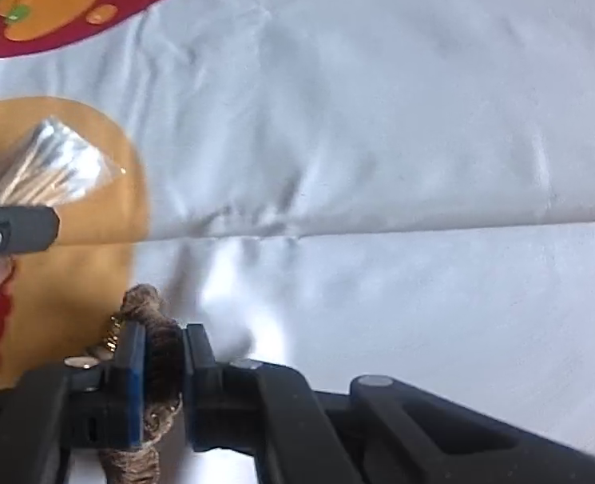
Tell me the distance from the viewpoint to pixel (x=178, y=471). Answer: 178mm
Estimate the camera's range to pixel (x=387, y=438). Answer: 79mm
Given pixel (x=494, y=135) and pixel (x=342, y=333), return the one farther from the camera. Answer: Pixel (x=494, y=135)
Any idea how far pixel (x=533, y=183) is from pixel (x=178, y=471)? Answer: 170mm
